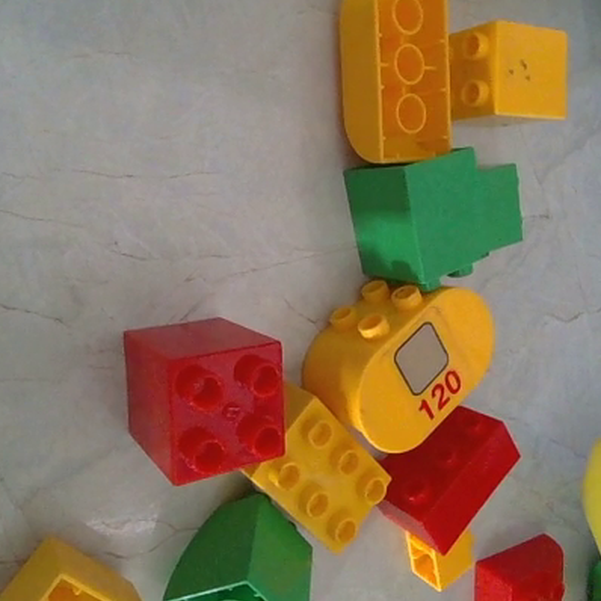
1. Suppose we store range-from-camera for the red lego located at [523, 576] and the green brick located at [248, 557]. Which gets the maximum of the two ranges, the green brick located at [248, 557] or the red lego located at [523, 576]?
the red lego
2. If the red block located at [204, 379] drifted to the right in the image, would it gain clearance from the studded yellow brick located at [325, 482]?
no
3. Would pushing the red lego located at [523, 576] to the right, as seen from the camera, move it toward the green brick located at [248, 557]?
no
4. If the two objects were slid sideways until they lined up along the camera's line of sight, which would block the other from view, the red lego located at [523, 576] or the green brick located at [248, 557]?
the green brick
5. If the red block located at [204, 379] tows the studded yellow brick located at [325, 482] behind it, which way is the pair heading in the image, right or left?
left
